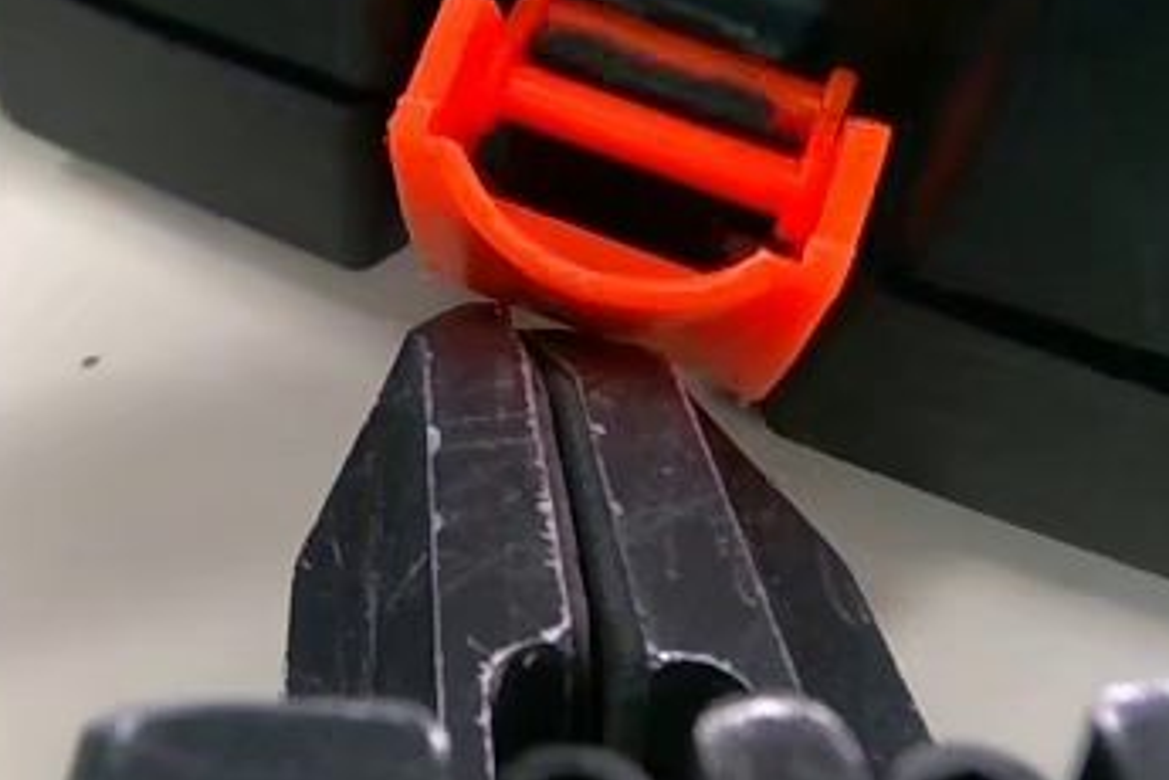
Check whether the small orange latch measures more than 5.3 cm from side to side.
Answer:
nope
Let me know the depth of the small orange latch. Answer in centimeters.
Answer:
7.8
